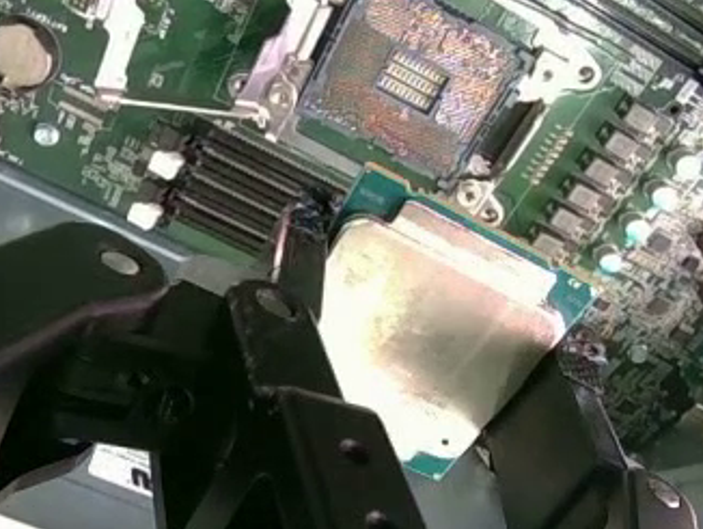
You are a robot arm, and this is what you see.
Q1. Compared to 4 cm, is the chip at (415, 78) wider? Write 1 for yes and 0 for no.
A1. 1

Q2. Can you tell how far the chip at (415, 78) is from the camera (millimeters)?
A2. 268 mm

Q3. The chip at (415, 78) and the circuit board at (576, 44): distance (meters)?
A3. 0.051 m

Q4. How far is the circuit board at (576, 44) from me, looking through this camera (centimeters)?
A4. 26.2 cm

